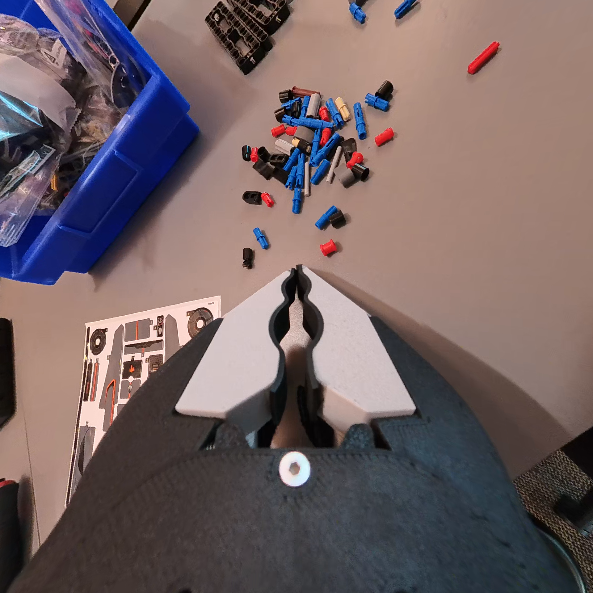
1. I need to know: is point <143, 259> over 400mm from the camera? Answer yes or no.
No.
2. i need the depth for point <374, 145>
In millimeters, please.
Looking through the camera, point <374, 145> is about 150mm away.
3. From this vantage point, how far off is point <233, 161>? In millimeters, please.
In this image, the depth of point <233, 161> is roughly 200mm.
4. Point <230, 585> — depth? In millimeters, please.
The distance from the camera to point <230, 585> comes out to 37mm.
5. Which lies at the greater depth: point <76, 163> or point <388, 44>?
Given point <76, 163> and point <388, 44>, the farther one from the lens is point <76, 163>.
